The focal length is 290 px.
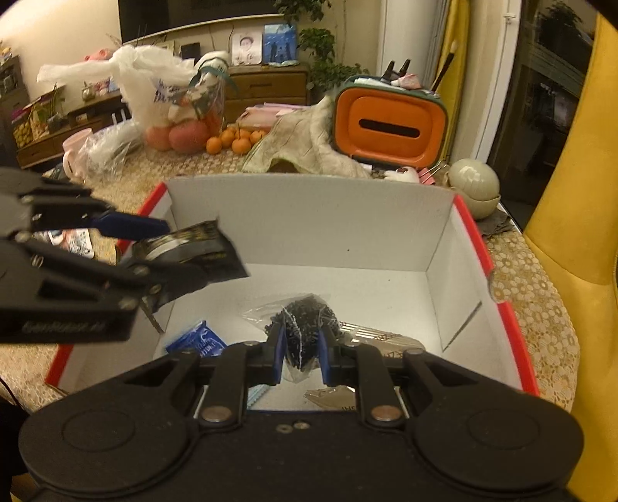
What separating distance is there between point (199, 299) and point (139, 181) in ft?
1.083

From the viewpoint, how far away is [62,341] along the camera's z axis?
7.2 centimetres

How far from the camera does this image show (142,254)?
157 mm

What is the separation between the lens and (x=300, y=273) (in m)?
0.306

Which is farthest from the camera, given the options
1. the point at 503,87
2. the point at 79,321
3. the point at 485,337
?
the point at 503,87

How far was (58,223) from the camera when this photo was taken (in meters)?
0.121

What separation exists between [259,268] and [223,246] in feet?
0.446

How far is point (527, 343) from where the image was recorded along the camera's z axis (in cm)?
24.0

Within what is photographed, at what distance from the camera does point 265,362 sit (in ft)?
0.295

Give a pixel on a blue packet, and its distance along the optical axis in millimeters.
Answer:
(197, 340), 232 millimeters

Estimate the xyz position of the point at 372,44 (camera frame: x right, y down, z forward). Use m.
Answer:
(0.411, -1.318, 1.316)

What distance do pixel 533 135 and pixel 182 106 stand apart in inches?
81.35

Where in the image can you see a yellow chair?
(579, 216)

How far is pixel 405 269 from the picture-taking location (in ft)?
1.004

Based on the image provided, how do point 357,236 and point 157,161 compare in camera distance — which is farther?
point 157,161

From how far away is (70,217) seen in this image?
0.127m

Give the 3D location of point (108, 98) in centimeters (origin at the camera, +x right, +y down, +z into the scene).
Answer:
(-128.3, -108.7, 132.1)

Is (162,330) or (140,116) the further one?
(140,116)

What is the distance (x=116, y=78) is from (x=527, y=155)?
2397 millimetres
